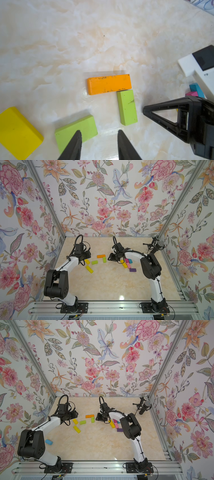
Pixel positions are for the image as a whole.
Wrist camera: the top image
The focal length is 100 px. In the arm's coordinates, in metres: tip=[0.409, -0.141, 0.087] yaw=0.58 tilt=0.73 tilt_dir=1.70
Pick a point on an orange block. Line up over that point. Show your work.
Orange block: pixel (108, 84)
Going straight down, the gripper lands at: (86, 122)
Gap right in the image ≈ 0.039 m
Gap up in the image ≈ 0.060 m
Image right, in the arm's axes = (cos(yaw), sin(yaw)) = (cos(0.58), sin(0.58)) = (0.836, 0.548)
Image up, in the arm's axes = (-sin(yaw), cos(yaw)) = (-0.548, 0.836)
Move = gap right × image right + gap up × image up = 0.039 × (0.836, 0.548) + 0.060 × (-0.548, 0.836) = (0.000, 0.072) m
Goal = tip + move = (0.409, -0.141) + (0.000, 0.072) = (0.409, -0.069) m
Length of the move = √(0.000² + 0.072²) = 0.072 m
Lined up before moving (within 0.02 m)? 0.072 ≥ 0.02, so no
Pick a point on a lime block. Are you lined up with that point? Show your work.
Lime block: pixel (127, 108)
Going straight down, the gripper lands at: (86, 122)
Gap right in the image ≈ 0.078 m
Gap up in the image ≈ 0.019 m
Image right, in the arm's axes = (cos(yaw), sin(yaw)) = (cos(0.58), sin(0.58)) = (0.836, 0.548)
Image up, in the arm's axes = (-sin(yaw), cos(yaw)) = (-0.548, 0.836)
Move = gap right × image right + gap up × image up = 0.078 × (0.836, 0.548) + 0.019 × (-0.548, 0.836) = (0.055, 0.059) m
Goal = tip + move = (0.409, -0.141) + (0.055, 0.059) = (0.464, -0.082) m
Length of the move = √(0.055² + 0.059²) = 0.081 m
Lined up (within 0.02 m)? 0.081 ≥ 0.02, so no
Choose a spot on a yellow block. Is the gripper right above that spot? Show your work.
Yellow block: pixel (14, 134)
Going straight down, the gripper lands at: (86, 122)
Gap right in the image ≈ -0.092 m
Gap up in the image ≈ -0.005 m
Image right, in the arm's axes = (cos(yaw), sin(yaw)) = (cos(0.58), sin(0.58)) = (0.836, 0.548)
Image up, in the arm's axes = (-sin(yaw), cos(yaw)) = (-0.548, 0.836)
Move = gap right × image right + gap up × image up = -0.092 × (0.836, 0.548) + (-0.005) × (-0.548, 0.836) = (-0.074, -0.055) m
Goal = tip + move = (0.409, -0.141) + (-0.074, -0.055) = (0.335, -0.196) m
Length of the move = √((-0.074)² + (-0.055)²) = 0.092 m
Lined up (within 0.02 m)? 0.092 ≥ 0.02, so no
